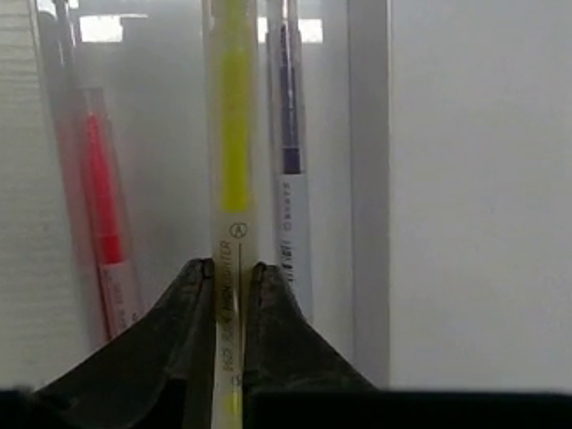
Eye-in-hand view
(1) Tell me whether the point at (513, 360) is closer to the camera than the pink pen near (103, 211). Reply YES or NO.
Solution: NO.
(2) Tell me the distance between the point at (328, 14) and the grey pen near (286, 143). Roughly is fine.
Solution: 4 centimeters.
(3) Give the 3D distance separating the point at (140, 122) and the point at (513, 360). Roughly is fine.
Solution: 16 centimeters.
